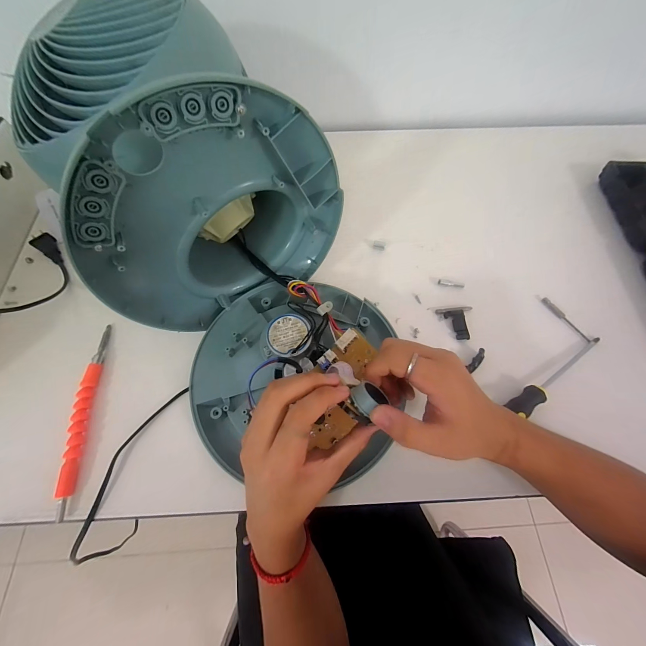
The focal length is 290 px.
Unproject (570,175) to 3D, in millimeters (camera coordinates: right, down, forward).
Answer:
(398, -238, 465)

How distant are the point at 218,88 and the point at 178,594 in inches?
44.37

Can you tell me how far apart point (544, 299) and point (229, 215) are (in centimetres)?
41.8

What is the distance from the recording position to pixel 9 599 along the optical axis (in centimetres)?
76.3

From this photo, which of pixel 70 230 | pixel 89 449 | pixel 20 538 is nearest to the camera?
pixel 70 230

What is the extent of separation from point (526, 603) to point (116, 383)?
2.336 ft

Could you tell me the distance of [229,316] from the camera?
34.9 centimetres

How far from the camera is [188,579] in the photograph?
0.796m

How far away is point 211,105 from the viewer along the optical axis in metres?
0.200

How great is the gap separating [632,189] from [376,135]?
1.301 feet

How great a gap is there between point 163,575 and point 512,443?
1.021 metres

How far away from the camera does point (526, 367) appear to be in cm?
35.1

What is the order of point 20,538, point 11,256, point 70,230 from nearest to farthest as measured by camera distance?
point 70,230, point 11,256, point 20,538

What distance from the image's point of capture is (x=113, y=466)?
30.5 cm

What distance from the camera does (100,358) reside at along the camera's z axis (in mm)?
354

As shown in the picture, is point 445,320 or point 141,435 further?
point 445,320

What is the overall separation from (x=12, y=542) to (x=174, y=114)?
1.207 m

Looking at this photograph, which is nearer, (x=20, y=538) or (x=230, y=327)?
(x=230, y=327)

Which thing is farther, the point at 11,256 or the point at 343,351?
the point at 11,256

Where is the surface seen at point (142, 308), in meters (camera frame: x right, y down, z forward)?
(-0.180, -0.014, 0.287)

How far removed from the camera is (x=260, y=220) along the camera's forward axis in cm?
37.6

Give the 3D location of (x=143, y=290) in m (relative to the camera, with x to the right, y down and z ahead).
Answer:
(-0.176, -0.032, 0.283)

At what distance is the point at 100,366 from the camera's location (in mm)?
352
